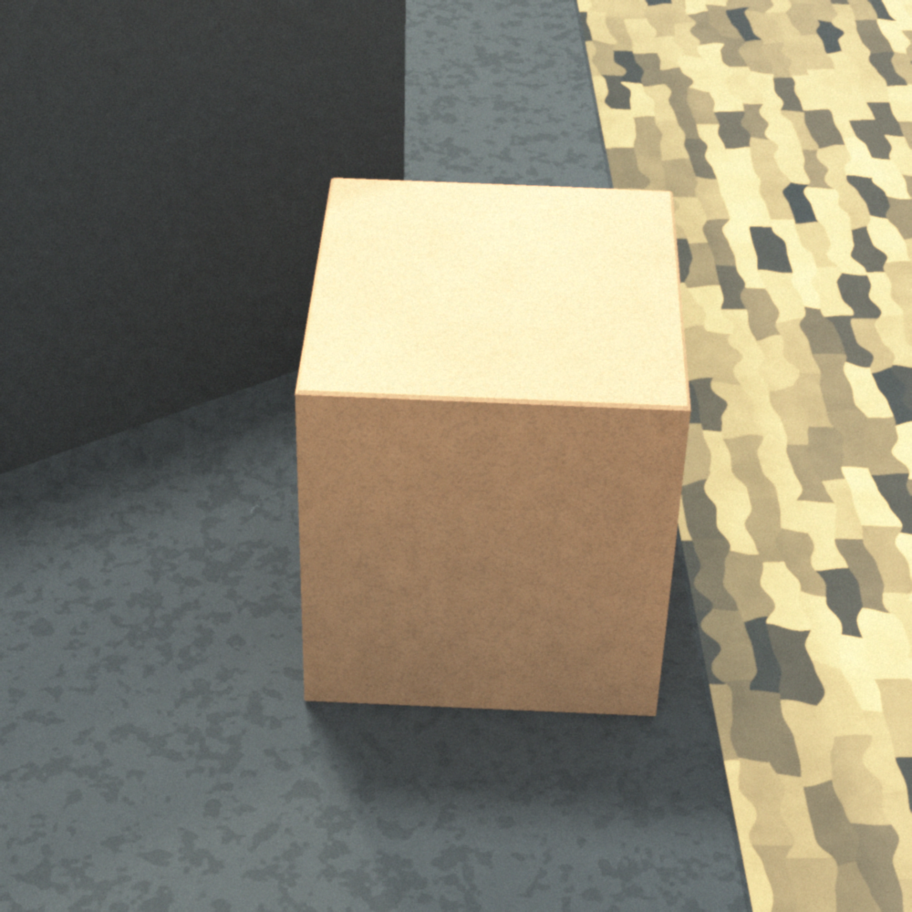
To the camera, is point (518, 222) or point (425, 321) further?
point (518, 222)

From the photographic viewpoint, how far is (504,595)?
0.514m

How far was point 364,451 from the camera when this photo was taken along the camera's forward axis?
488 mm

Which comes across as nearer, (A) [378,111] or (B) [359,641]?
(B) [359,641]

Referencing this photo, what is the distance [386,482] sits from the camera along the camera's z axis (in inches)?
19.43

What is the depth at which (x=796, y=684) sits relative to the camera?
74.19 inches

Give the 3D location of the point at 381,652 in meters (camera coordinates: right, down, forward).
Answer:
(-0.019, 0.050, 0.527)

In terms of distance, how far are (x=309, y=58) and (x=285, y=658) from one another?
17.1 cm

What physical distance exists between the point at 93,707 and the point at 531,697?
11.2cm

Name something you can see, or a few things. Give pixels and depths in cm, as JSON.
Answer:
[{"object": "box", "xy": [491, 446], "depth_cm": 48.6}]

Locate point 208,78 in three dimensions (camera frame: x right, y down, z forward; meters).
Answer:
(-0.068, -0.104, 0.577)

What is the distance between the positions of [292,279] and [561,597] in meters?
0.167

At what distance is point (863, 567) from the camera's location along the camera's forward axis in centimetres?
201.4

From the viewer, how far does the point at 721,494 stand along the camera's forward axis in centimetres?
209.7

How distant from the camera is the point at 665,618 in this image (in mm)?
516

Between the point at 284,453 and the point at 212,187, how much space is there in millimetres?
82

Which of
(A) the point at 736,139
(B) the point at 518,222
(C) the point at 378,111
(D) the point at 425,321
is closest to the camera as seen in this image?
(D) the point at 425,321

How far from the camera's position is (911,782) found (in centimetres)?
179.2
